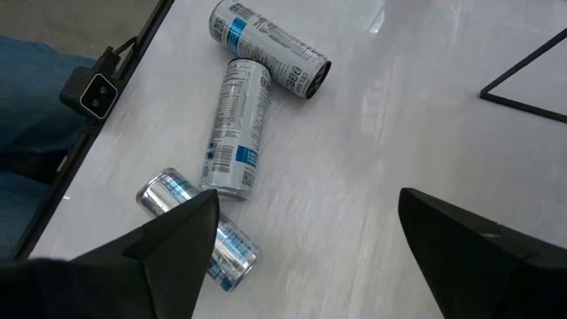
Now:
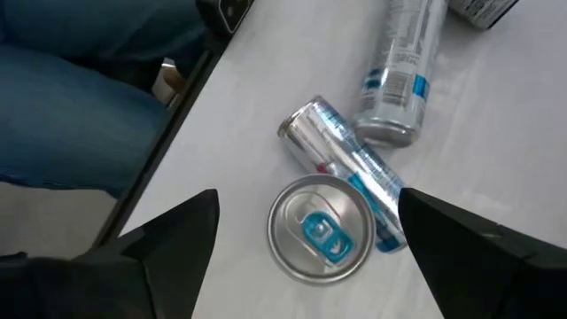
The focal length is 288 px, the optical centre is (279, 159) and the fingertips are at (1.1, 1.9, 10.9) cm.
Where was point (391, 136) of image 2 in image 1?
[227, 196]
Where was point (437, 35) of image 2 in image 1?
[255, 112]
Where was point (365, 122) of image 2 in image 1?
[205, 187]
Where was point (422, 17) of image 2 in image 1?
[241, 100]
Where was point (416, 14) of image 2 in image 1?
[237, 98]
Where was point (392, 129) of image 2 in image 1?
[225, 192]
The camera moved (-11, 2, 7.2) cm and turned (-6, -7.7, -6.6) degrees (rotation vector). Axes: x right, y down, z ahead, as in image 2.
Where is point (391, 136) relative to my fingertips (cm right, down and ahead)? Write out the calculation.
Match in image 1: (227, 196)
Lens distortion: small
With the camera's turn undone = (227, 196) rotated by (6, 7.7, 6.6) degrees = (264, 161)
Shift in x = 264 − 391 = -127 px
Pixels from centre = 264 − 279 = -15 px
Depth = (focal length × move right − pixels from centre × move ahead) / shift = (288 × (-11) − (-15) × 7.2) / (-127) = (-3168 − (-108)) / (-127) = -3060 / (-127) = 24.1 cm
Right of the camera = (x − centre x) × depth / focal length = (391 − 279) × 24.1 / 288 = 9.4 cm
Down from the camera = (y − centre y) × depth / focal length = (136 − 159) × 24.1 / 288 = -1.9 cm
Offset = (right, down, depth) − fingertips = (9.4, -1.9, 24.1) − (1.1, 1.9, 10.9) = (8.3, -3.8, 13.2) cm
If I closed now, would that point be between the fingertips? no
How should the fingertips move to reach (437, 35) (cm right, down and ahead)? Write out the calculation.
Match in image 1: (255, 112)
Lens distortion: small
With the camera's turn undone = (255, 112) rotated by (6, 7.7, 6.6) degrees = (301, 80)
Shift in x = 301 − 437 = -136 px
Pixels from centre = 301 − 279 = 22 px
Depth = (focal length × move right − pixels from centre × move ahead) / shift = (288 × (-11) − 22 × 7.2) / (-136) = (-3168 − 158.4) / (-136) = -3326.4 / (-136) = 24.5 cm
Right of the camera ≈ 13.6 cm
Down from the camera ≈ -10.7 cm
Offset = (right, down, depth) − fingertips = (13.6, -10.7, 24.5) − (1.1, 1.9, 10.9) = (12.5, -12.6, 13.6) cm
If I closed now, would that point be between the fingertips? no
